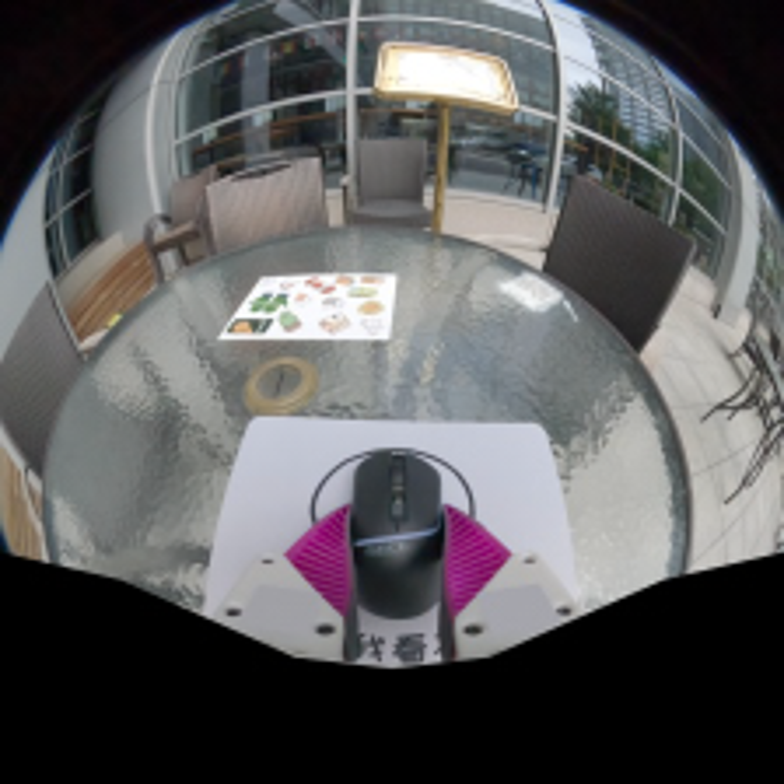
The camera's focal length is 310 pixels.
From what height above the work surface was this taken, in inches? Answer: It's 8.5 in up.
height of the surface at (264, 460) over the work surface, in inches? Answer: Its height is 0.0 in.
